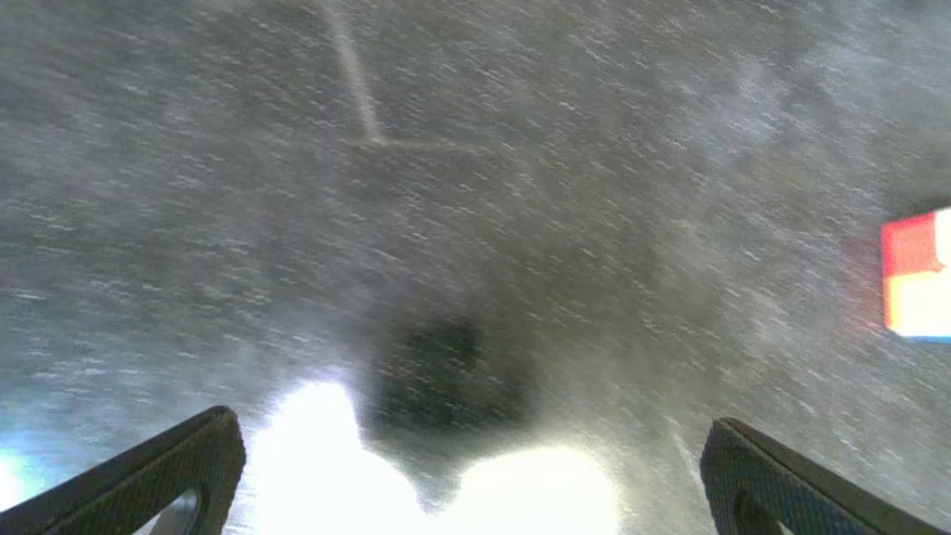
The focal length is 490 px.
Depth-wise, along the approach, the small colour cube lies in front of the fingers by 125 millimeters.
